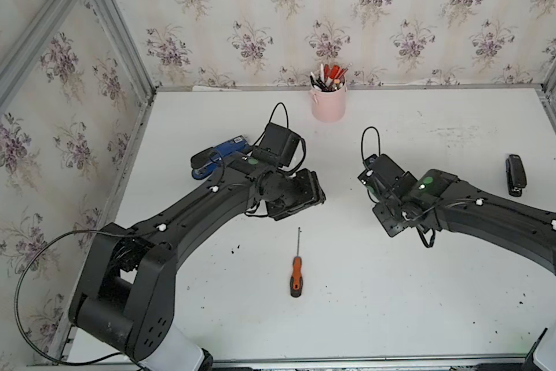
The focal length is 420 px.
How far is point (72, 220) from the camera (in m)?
0.933
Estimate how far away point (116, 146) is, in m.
1.114
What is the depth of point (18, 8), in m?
0.780
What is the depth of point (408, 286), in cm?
87.5
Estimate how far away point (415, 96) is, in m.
1.234
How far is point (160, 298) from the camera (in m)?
0.454
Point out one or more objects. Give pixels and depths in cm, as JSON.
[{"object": "orange handled screwdriver", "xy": [296, 281], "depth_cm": 85.2}, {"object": "pink pen cup", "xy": [327, 106], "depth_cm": 114.0}, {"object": "small black remote device", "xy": [515, 170], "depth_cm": 101.1}, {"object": "red and black pens", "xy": [329, 79], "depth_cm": 111.0}]
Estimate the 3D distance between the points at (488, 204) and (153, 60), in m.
0.990
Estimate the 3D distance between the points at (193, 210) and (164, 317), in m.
0.122
